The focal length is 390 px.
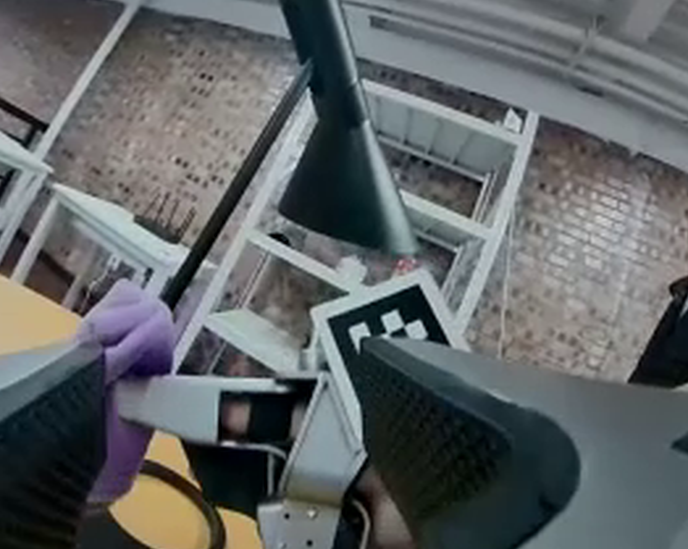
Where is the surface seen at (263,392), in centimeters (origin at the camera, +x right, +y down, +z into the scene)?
(-3.7, 5.9, 20.0)

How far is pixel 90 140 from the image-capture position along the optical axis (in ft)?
7.791

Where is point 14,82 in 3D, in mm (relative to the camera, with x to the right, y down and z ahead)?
(-2952, -1583, 2485)

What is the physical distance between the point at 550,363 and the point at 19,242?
343.6cm

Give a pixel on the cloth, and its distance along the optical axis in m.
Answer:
[127, 329], 0.202 m

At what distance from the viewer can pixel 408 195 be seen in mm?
1669

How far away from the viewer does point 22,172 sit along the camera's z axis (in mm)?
2248

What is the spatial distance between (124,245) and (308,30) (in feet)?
5.067

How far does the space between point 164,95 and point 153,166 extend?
0.540 m

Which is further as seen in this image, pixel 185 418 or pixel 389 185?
pixel 389 185

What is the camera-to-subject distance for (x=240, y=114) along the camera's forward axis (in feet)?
7.658

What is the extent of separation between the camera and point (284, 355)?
68.57 inches

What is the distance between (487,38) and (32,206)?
3.336 meters

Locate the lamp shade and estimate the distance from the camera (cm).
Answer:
[337, 164], 31.2 cm

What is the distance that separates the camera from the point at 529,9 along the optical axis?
2.127 m

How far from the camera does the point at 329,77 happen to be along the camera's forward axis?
27.4 centimetres

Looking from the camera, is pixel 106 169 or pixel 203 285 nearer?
pixel 203 285

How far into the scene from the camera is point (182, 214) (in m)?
2.328

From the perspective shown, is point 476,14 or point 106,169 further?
point 106,169
